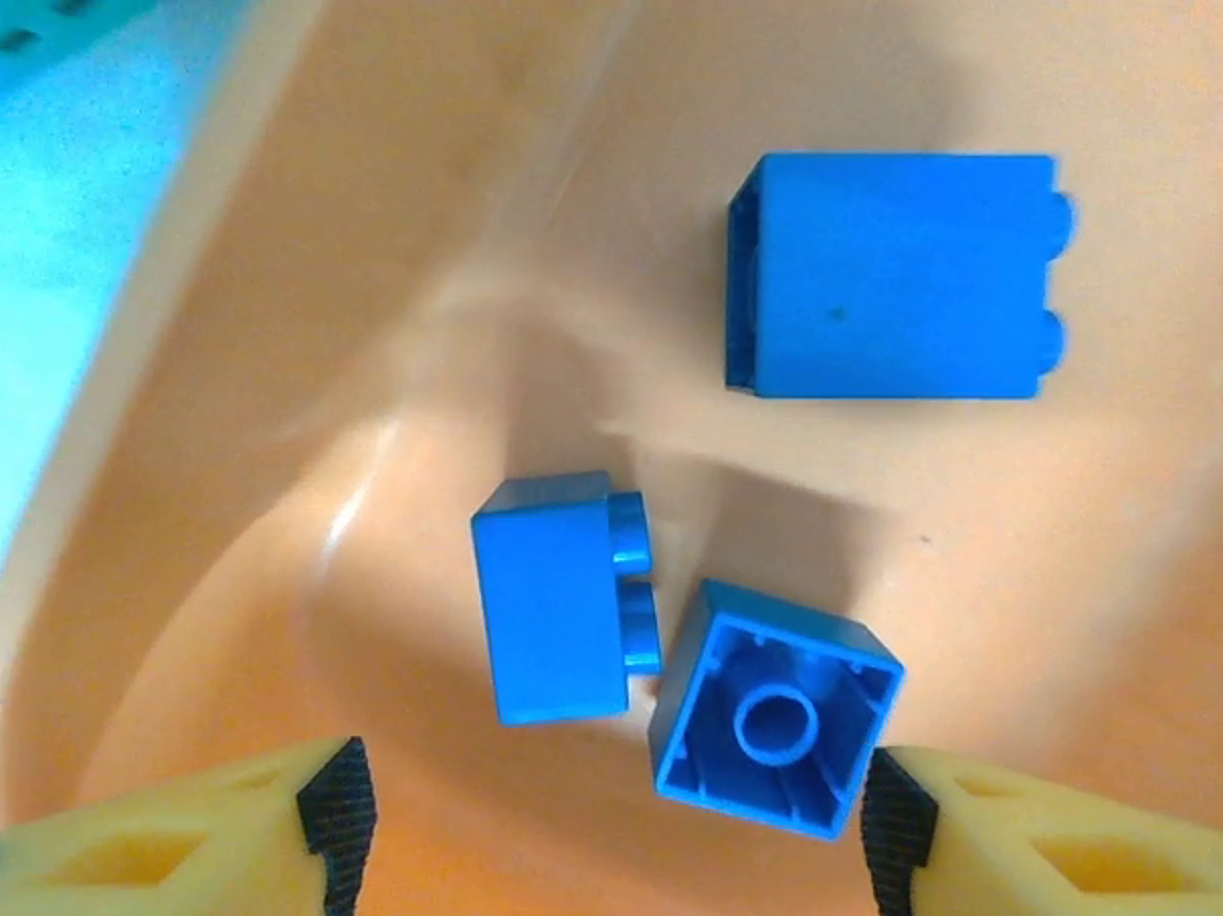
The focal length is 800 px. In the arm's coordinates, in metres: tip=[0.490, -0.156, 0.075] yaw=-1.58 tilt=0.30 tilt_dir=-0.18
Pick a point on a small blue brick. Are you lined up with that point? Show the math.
Small blue brick: pixel (888, 273)
Spot straight below the gripper: (609, 704)
Offset right in the image ≈ 0.035 m
Offset up in the image ≈ 0.060 m
Image right, in the arm's axes = (cos(yaw), sin(yaw)) = (cos(-1.58), sin(-1.58)) = (-0.009, -1.000)
Image up, in the arm's axes = (-sin(yaw), cos(yaw)) = (1.000, -0.009)
Move = offset right * image right + offset up * image up = 0.035 * (-0.009, -1.000) + 0.060 * (1.000, -0.009) = (0.060, -0.036) m
New position = tip + move = (0.490, -0.156) + (0.060, -0.036) = (0.550, -0.192) m
Length of the move = sqrt(0.060^2 + (-0.036)^2) = 0.070 m
Lined up (within 0.02 m)? 0.070 >= 0.02, so no
